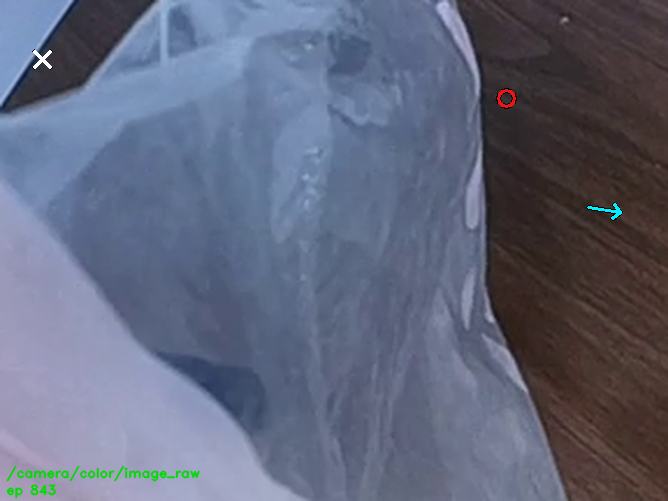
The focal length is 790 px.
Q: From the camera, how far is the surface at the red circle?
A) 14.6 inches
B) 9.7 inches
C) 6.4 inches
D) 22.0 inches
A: A) 14.6 inches
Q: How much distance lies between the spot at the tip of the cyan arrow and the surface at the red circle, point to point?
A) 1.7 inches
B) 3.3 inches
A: B) 3.3 inches
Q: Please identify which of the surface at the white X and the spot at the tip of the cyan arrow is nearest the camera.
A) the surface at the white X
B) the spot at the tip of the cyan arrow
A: B) the spot at the tip of the cyan arrow
